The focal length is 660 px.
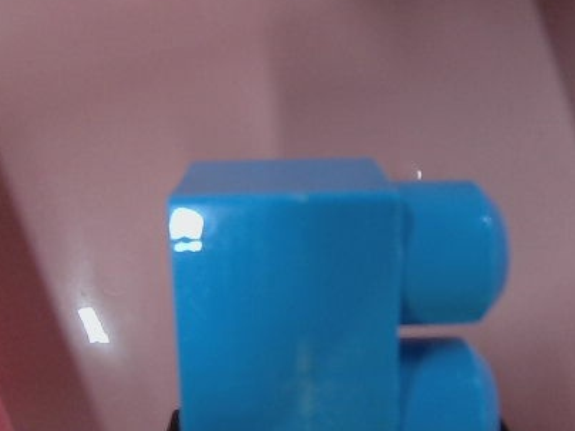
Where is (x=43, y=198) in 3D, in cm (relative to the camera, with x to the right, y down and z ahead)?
(-8.1, -0.6, 21.9)

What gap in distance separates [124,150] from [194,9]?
52mm

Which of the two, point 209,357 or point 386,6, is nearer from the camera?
point 209,357

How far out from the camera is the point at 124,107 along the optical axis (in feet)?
0.72

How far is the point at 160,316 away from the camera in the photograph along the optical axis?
0.737 feet

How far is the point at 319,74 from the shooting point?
223 millimetres

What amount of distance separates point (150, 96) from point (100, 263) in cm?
5.9

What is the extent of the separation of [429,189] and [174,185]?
0.381 ft

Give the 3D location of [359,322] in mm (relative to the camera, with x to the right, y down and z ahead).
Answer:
(13, 19, 117)

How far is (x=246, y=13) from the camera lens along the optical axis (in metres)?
0.22

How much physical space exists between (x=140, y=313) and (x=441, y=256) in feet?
0.43

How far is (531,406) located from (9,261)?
18.8 centimetres

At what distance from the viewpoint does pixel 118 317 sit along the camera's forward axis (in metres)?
0.22

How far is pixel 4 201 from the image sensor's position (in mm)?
217

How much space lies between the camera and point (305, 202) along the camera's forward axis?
0.11 meters

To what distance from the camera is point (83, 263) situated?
22.1cm

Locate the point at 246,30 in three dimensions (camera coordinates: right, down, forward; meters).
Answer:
(-0.014, -0.062, 0.220)

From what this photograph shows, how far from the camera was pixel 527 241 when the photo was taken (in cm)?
23.3

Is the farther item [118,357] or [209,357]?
[118,357]

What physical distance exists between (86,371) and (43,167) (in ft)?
0.23

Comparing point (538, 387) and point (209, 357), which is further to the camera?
point (538, 387)
